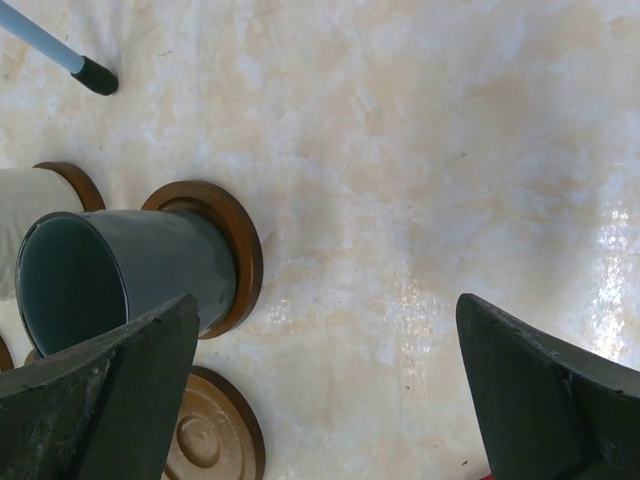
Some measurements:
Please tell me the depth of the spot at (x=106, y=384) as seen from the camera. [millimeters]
I'd estimate 88 millimeters.
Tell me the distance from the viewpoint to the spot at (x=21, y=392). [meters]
Depth: 0.070 meters.
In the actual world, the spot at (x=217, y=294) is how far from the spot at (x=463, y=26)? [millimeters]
Close to 199 millimeters.
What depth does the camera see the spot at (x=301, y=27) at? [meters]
Somewhere near 0.252 meters.
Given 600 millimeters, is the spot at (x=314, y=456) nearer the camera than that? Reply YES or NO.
YES
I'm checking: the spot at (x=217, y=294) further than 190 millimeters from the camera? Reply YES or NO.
YES
